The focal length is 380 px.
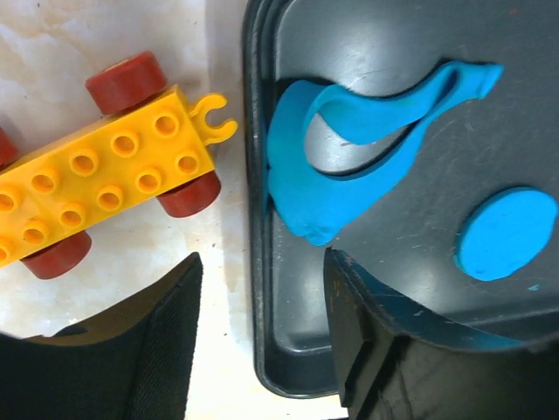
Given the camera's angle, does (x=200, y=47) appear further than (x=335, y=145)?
No

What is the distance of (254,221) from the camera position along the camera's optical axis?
0.169 metres

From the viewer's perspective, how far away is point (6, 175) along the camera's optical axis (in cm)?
12.6

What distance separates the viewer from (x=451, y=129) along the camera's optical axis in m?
0.190

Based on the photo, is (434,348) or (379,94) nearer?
(434,348)

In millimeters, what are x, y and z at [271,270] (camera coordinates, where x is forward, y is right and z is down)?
(206, -5, 33)

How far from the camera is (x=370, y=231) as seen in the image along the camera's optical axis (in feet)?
0.690

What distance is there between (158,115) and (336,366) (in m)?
0.104

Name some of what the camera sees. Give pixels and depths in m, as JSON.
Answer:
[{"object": "yellow toy car", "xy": [75, 184], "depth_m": 0.133}, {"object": "dough", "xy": [347, 167], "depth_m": 0.187}, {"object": "wrapper", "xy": [505, 233], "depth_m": 0.228}]

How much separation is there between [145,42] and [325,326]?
0.187m

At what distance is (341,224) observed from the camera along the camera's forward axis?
199 mm

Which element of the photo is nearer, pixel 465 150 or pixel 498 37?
pixel 498 37

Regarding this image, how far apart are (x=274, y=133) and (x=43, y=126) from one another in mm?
94

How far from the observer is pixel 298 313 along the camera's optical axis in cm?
22.9

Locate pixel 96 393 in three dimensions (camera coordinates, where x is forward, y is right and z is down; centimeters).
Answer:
(5.4, -2.7, 2.7)

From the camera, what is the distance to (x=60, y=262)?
0.491 feet

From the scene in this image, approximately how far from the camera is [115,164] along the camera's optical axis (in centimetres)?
13.4

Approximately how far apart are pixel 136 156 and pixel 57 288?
99 mm
